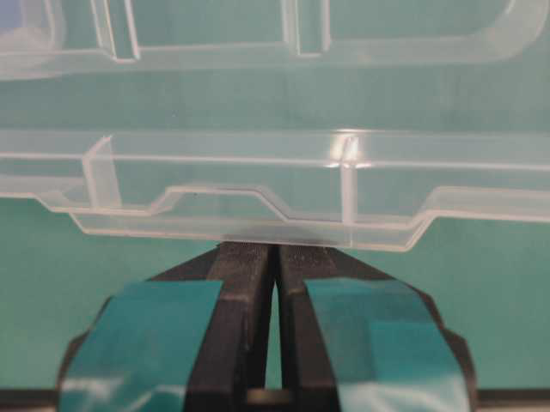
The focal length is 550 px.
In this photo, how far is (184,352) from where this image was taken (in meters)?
0.07
